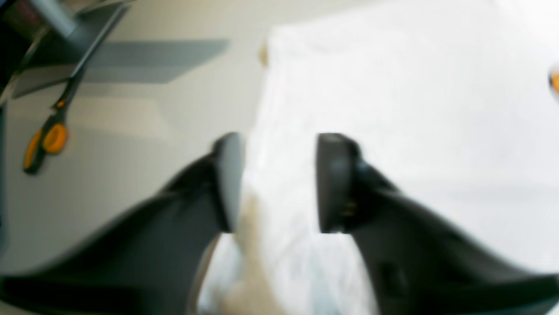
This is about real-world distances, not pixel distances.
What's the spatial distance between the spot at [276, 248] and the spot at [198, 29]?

~353 millimetres

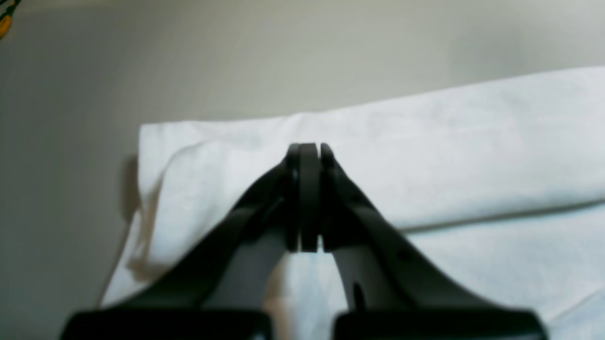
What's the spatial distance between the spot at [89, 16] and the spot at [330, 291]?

~393 millimetres

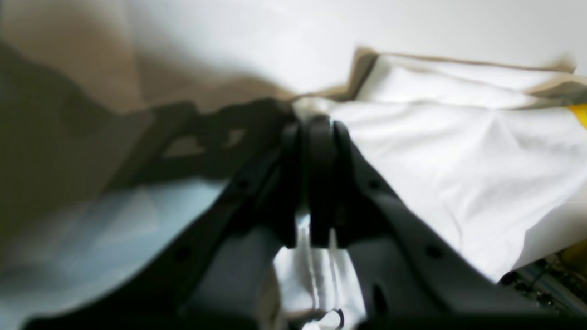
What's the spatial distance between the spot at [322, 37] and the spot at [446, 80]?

~73 millimetres

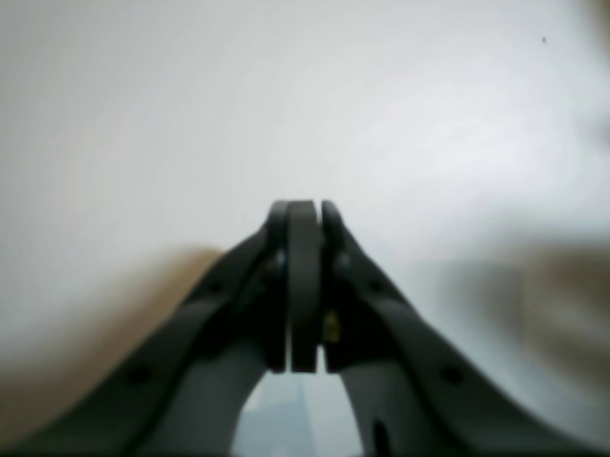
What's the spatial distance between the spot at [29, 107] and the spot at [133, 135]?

~42 millimetres

